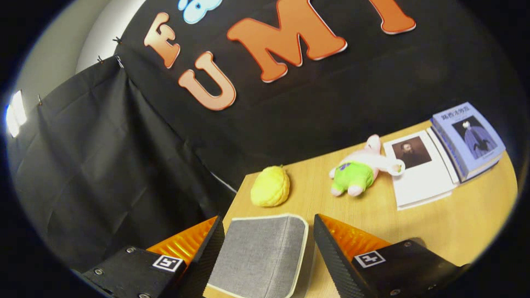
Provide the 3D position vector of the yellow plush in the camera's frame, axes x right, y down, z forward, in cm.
(1.1, 17.5, 61.4)
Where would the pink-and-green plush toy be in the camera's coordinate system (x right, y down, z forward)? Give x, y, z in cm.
(24.8, 8.1, 44.1)
